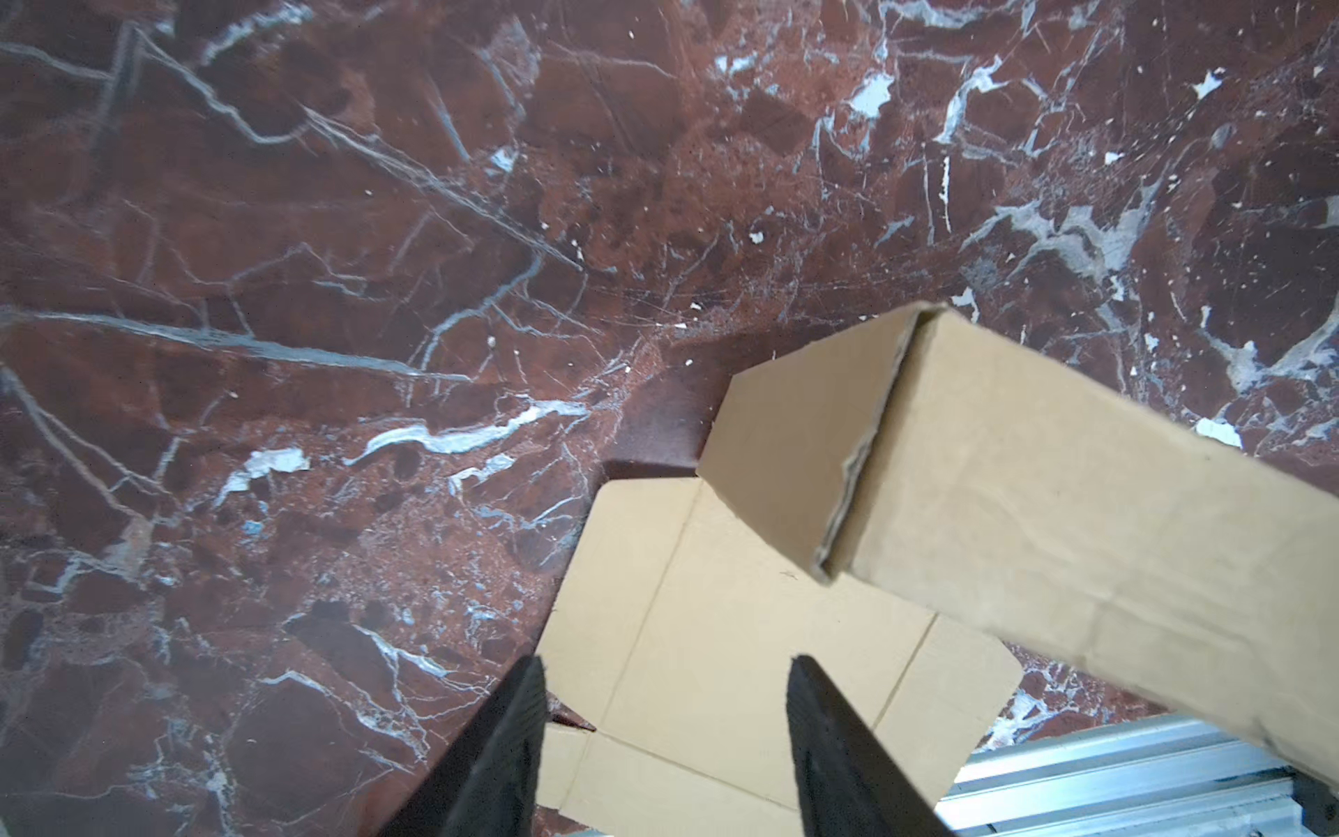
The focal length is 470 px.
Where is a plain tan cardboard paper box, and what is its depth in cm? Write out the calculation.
Position in the image: (923, 457)
Endpoints: (1011, 640), (1111, 391)
Size in the image = sqrt((1111 - 1011)**2 + (640 - 391)**2) = 268 px
Actual size ~ 4.8 cm
Distance = focal length * actual size / size in the image = 470 * 4.8 / 268 = 8.4 cm
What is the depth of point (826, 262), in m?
0.229
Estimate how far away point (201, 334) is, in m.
0.231
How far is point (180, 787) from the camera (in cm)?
27.0
